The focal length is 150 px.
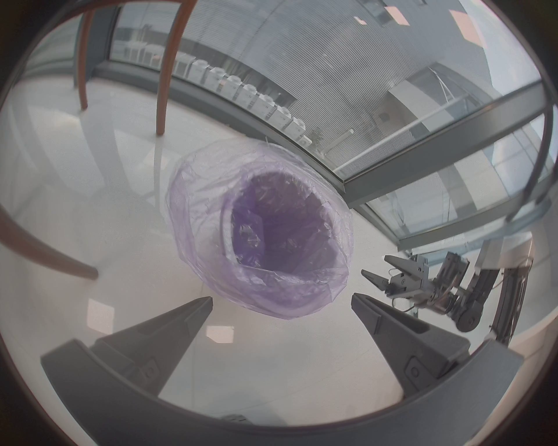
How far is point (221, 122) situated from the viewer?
48.2 cm

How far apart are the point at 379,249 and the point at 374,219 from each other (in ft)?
0.842

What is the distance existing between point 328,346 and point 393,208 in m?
1.121

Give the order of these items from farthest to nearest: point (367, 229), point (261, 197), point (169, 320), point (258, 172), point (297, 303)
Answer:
point (367, 229), point (261, 197), point (258, 172), point (297, 303), point (169, 320)

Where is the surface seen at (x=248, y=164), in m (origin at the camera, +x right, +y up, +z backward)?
(-0.043, 0.082, -0.200)

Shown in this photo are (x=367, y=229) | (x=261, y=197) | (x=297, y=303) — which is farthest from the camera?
(x=367, y=229)

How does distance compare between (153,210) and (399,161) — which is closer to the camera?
(153,210)

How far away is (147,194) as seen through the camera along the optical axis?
283mm

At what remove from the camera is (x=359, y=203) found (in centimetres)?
77.4

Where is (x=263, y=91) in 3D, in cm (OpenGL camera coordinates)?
(-5.9, 49.6, -44.9)

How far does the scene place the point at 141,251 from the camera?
24.9 centimetres

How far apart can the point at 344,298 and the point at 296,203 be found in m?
0.573

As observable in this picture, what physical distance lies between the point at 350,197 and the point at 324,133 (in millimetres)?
385

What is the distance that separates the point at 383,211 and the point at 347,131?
844 mm

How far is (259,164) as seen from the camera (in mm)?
211

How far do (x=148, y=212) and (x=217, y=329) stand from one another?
0.319 m

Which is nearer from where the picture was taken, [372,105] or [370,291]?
[372,105]

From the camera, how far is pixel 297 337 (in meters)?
0.416

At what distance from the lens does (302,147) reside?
674 mm

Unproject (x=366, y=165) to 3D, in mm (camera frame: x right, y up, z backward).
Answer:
(473, 315, -719)

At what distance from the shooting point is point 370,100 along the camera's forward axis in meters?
0.428

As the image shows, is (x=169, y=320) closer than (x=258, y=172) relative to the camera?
Yes

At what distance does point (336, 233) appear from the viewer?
0.914 ft
